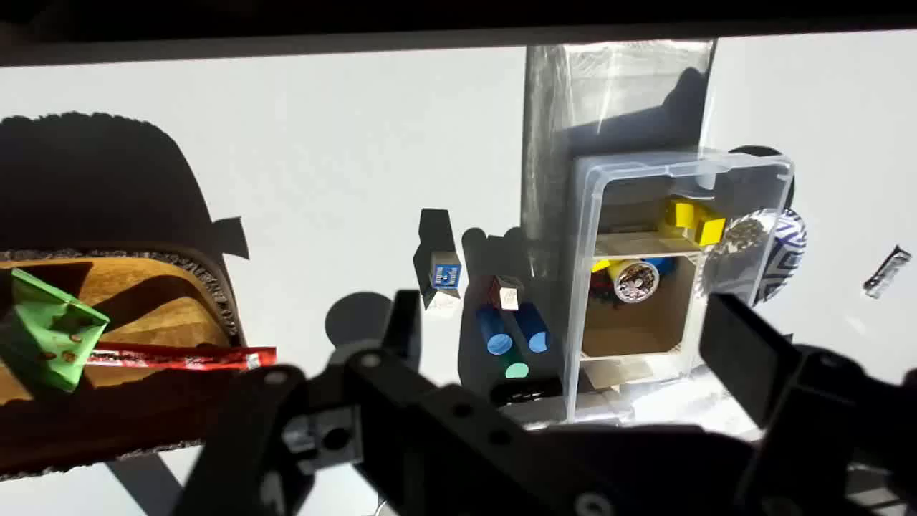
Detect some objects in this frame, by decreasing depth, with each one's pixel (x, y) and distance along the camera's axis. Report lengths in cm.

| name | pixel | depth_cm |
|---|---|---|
| silver candy wrapper | [874, 287] | 75.7 |
| patterned round plate | [790, 233] | 66.7 |
| silver candy wrapper | [733, 265] | 64.7 |
| blue cylinder | [530, 322] | 61.6 |
| green cylinder | [514, 367] | 61.5 |
| yellow block | [680, 213] | 60.2 |
| clear plastic bin | [617, 205] | 59.6 |
| blue cylinder | [494, 333] | 59.2 |
| yellow block | [711, 227] | 58.9 |
| wooden tray | [113, 412] | 57.8 |
| red stick wrapper | [104, 353] | 52.1 |
| green snack packet | [48, 336] | 49.4 |

